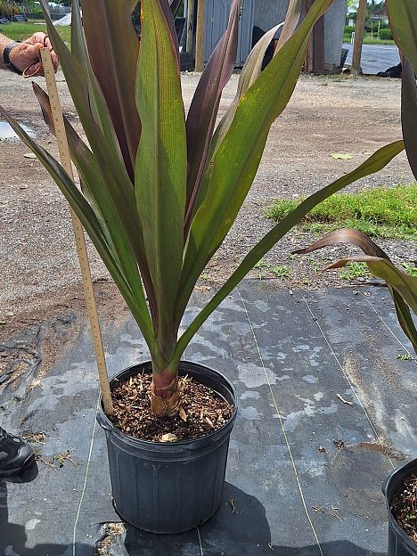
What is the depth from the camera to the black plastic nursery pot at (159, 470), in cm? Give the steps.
Edges: (183, 360), (181, 533)
Real span across the line of sight ≈ 36.5 cm
Span in the image = √((183 - 181)² + (533 - 360)²) = 173 px
Focal length ≈ 600 px
Depth = focal length · real span / span in the image = 600 · 36.5 / 173 = 126.6 cm
